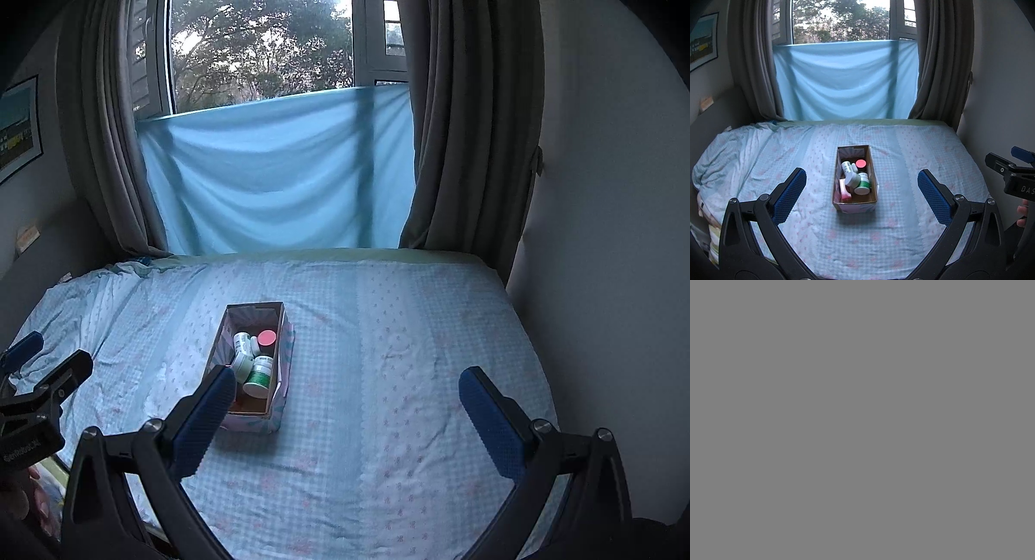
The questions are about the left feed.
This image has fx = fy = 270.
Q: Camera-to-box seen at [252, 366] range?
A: ~55.8 cm
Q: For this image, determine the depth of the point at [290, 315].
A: ~77.2 cm
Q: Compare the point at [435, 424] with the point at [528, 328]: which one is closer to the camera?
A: The point at [435, 424]
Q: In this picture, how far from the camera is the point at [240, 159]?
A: ~96.8 cm
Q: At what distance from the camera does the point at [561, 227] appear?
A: ~62.5 cm
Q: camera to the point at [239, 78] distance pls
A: ~76.7 cm
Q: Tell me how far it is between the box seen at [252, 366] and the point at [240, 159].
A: ~88.1 cm
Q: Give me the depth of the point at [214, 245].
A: ~125.3 cm
